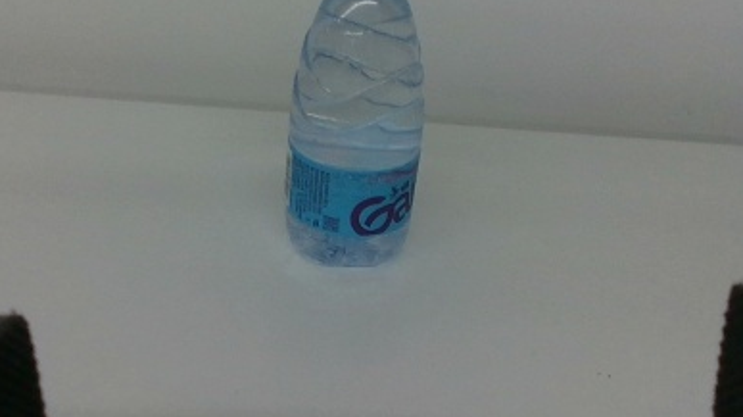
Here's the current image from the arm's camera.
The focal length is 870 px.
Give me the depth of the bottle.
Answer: About 38.7 centimetres from the camera.
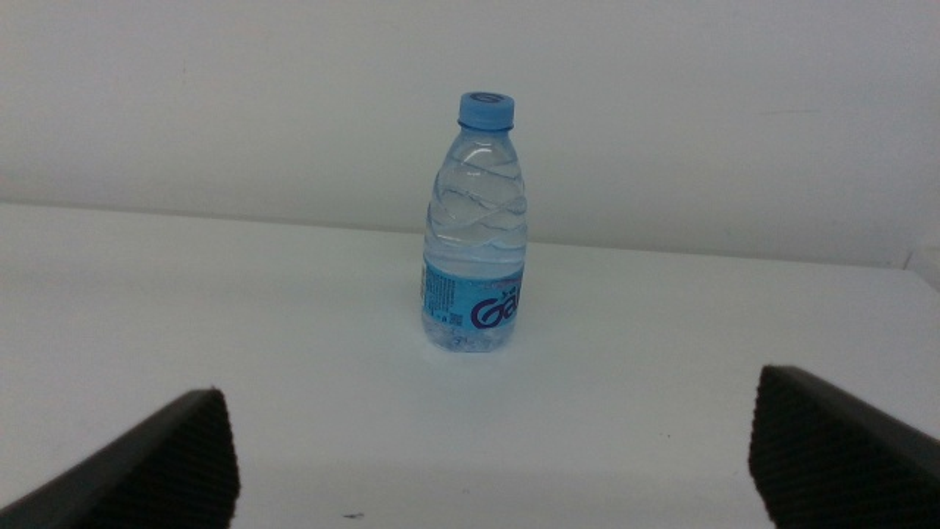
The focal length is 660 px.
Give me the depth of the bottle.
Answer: About 38.7 centimetres from the camera.
